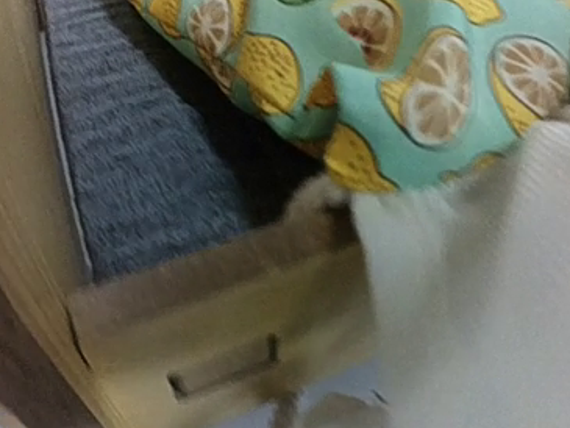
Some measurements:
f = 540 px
> Quick one: depth of the base panel at pixel <130, 142>? Measure in inches. Round it. Leave out the unit.
5
> Quick one: depth of the surface at <309, 211>? Measure in inches. Round it. Leave out the unit.
4
> Quick one: depth of the surface at <60, 3>? Measure in inches. Round it. Leave out the unit.
8
> Quick one: depth of the surface at <338, 260>? Measure in inches. Round it. Leave out the unit.
4
> Quick one: depth of the surface at <258, 383>? Measure in inches. Round it. Leave out the unit.
4
